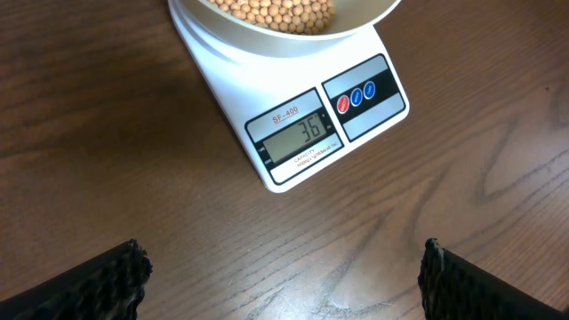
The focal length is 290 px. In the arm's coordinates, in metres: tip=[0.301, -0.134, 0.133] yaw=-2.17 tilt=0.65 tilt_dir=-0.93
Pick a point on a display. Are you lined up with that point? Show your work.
Display: pixel (307, 132)
Spot straight below the gripper: (243, 228)
Error right in the image ~ 0.046 m
Error up in the image ~ 0.076 m
Image right, in the arm's axes = (cos(yaw), sin(yaw)) = (cos(-2.17), sin(-2.17)) = (-0.564, -0.826)
Image up, in the arm's axes = (-sin(yaw), cos(yaw)) = (0.826, -0.564)
Move = error right * image right + error up * image up = 0.046 * (-0.564, -0.826) + 0.076 * (0.826, -0.564) = (0.037, -0.081) m
New position = tip + move = (0.301, -0.134) + (0.037, -0.081) = (0.338, -0.215) m
Length of the move = sqrt(0.037**2 + (-0.081)**2) = 0.089 m
Lined up (within 0.02 m)? 0.089 >= 0.02, so no
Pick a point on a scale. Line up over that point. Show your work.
Scale: pixel (308, 105)
Spot straight below the gripper: (243, 228)
Error right in the image ~ 0.047 m
Error up in the image ~ 0.098 m
Image right, in the arm's axes = (cos(yaw), sin(yaw)) = (cos(-2.17), sin(-2.17)) = (-0.564, -0.826)
Image up, in the arm's axes = (-sin(yaw), cos(yaw)) = (0.826, -0.564)
Move = error right * image right + error up * image up = 0.047 * (-0.564, -0.826) + 0.098 * (0.826, -0.564) = (0.054, -0.094) m
New position = tip + move = (0.301, -0.134) + (0.054, -0.094) = (0.355, -0.228) m
Length of the move = sqrt(0.054**2 + (-0.094)**2) = 0.108 m
Lined up already (within 0.02 m)? 0.108 >= 0.02, so no
